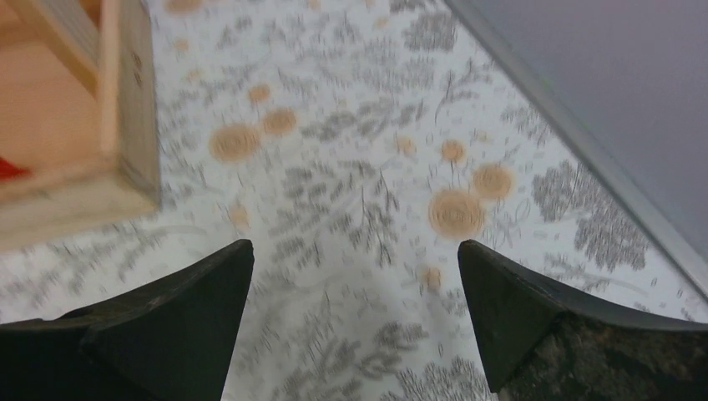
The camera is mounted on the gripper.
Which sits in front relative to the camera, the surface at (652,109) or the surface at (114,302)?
surface at (114,302)
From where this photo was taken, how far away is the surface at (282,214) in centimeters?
25.9
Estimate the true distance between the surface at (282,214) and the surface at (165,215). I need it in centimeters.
8.5
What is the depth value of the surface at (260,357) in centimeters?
21.6
